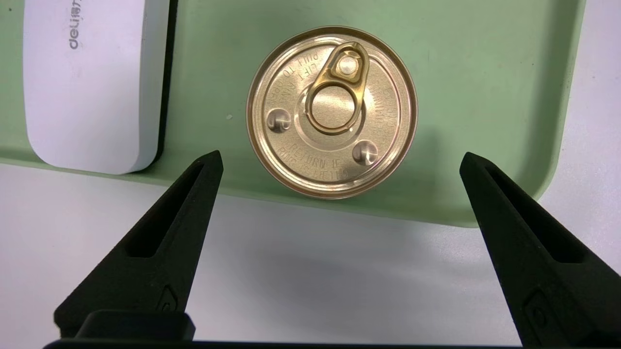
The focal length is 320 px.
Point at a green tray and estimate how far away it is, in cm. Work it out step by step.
Location: (486, 50)
Endpoints: (168, 112), (564, 112)
Apparent span = 564 − 168 = 396 px
Physical span ≈ 19.2 cm
Distance = focal length × physical span ÷ apparent span = 320 × 19.2 ÷ 396 = 15.5 cm
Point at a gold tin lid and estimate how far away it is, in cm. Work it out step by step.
Location: (333, 112)
Endpoints: (332, 26), (332, 198)
Apparent span = 198 − 26 = 172 px
Physical span ≈ 6.4 cm
Distance = focal length × physical span ÷ apparent span = 320 × 6.4 ÷ 172 = 11.9 cm
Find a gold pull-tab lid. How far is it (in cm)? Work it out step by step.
Location: (343, 73)
Endpoints: (328, 135), (344, 43)
Apparent span = √((344 − 328)² + (135 − 43)²) = 93 px
Physical span ≈ 3.4 cm
Distance = focal length × physical span ÷ apparent span = 320 × 3.4 ÷ 93 = 11.7 cm
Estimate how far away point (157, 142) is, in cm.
15.6
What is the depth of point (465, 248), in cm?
15.2
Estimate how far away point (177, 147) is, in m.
0.17
